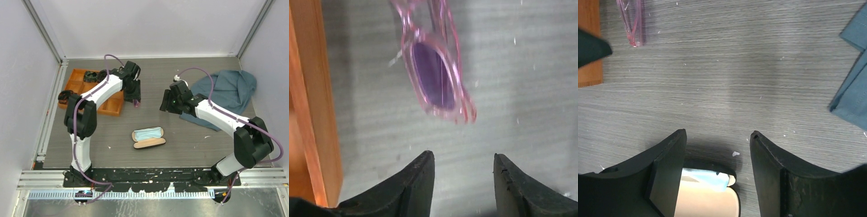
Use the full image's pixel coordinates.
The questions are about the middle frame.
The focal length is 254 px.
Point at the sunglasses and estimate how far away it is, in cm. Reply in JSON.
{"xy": [435, 78], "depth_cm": 18.7}
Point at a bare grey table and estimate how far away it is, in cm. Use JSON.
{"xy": [570, 101], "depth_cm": 22.7}
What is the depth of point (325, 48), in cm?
16.0
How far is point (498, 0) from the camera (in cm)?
17.1
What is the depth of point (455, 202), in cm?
26.2
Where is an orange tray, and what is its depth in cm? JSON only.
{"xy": [306, 90], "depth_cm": 12.9}
